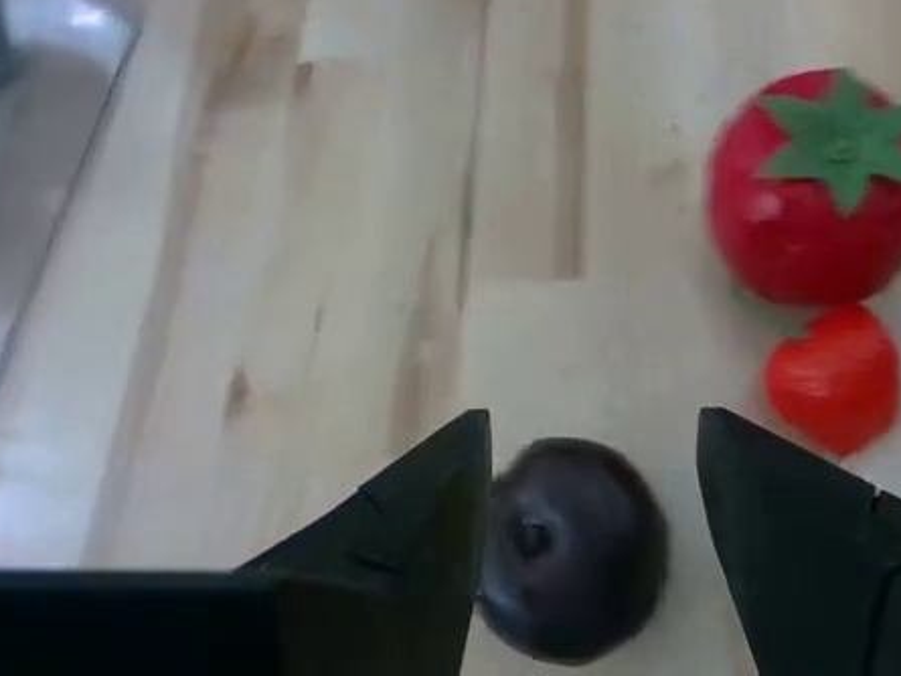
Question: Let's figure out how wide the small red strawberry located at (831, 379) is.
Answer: 37 mm or so.

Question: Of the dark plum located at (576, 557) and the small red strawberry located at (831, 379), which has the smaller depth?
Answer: The dark plum is closest.

